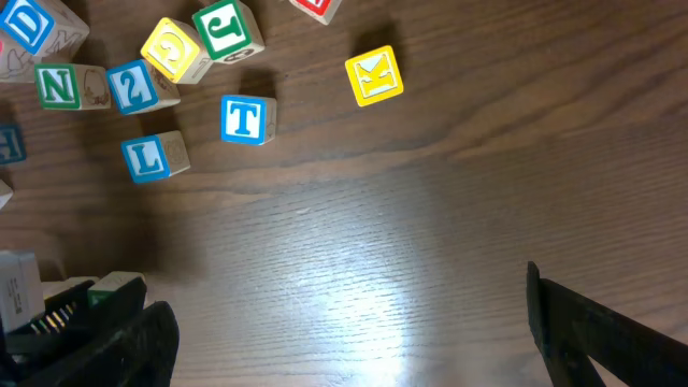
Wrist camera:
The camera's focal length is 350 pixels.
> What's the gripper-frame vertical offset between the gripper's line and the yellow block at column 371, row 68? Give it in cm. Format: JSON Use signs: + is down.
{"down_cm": -5.1}
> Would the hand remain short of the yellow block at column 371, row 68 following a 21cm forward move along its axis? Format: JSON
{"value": false}
